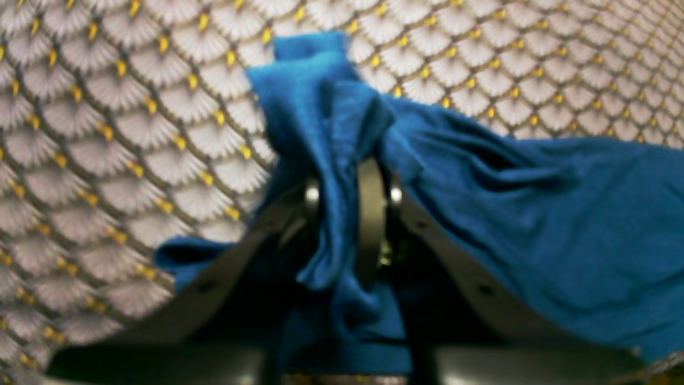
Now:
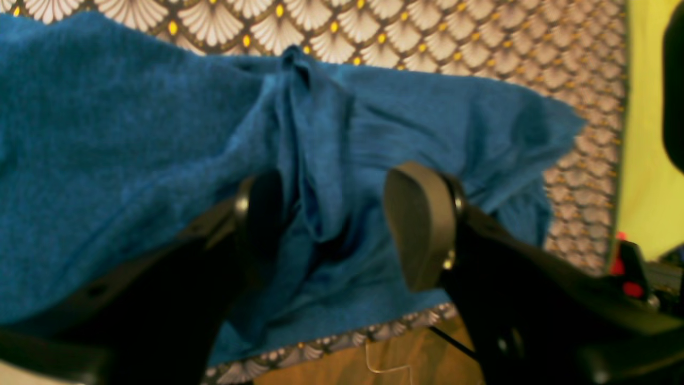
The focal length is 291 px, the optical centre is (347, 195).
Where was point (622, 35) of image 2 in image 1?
out of view
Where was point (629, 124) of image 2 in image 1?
out of view
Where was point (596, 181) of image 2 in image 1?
out of view
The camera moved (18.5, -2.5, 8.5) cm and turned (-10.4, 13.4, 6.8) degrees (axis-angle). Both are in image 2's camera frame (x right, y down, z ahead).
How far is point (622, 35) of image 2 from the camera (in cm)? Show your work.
Match in image 1: out of view, so can't triangulate
Depth ≈ 37.6 cm
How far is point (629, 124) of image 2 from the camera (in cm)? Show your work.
Match in image 1: out of view, so can't triangulate
Depth ≈ 39.5 cm
